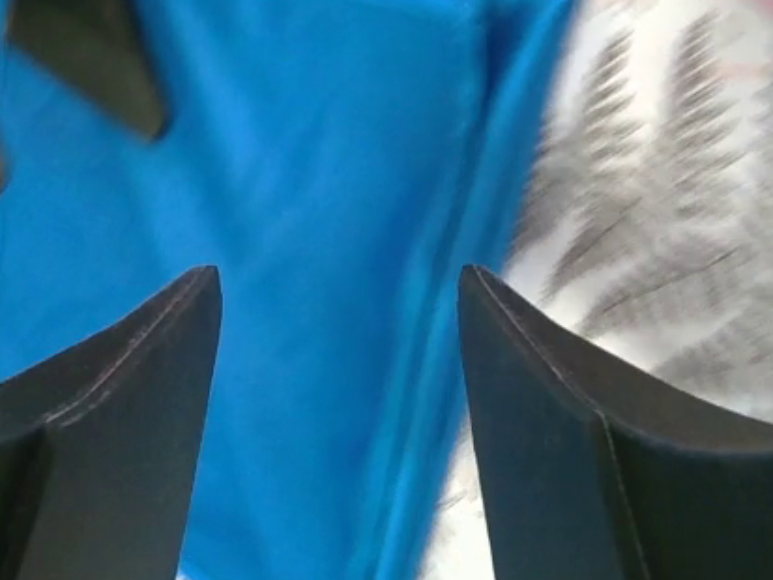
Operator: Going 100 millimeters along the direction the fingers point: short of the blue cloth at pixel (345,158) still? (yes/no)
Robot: No
